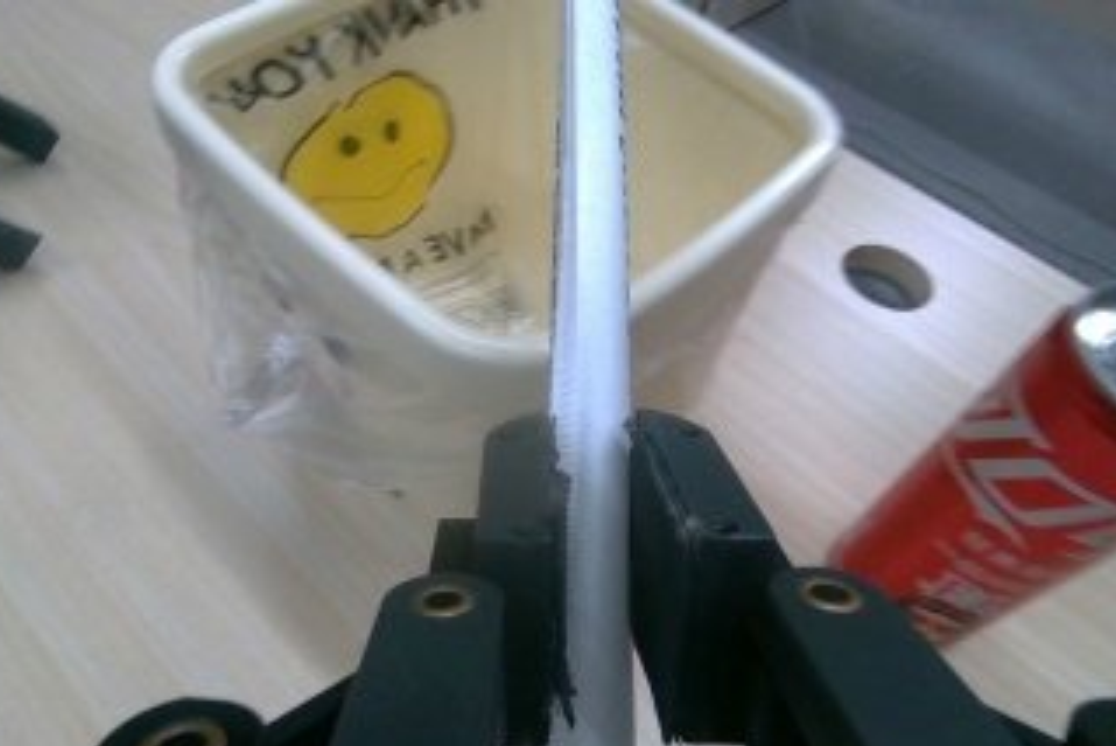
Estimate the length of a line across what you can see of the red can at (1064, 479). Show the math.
True span ≈ 5.4 cm
Edges: (1004, 372), (1106, 552)
Span in the image = sqrt((1106 - 1004)^2 + (552 - 372)^2) = 207 px
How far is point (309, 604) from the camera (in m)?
0.279
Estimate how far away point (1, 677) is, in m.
0.255
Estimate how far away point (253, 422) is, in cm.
22.3
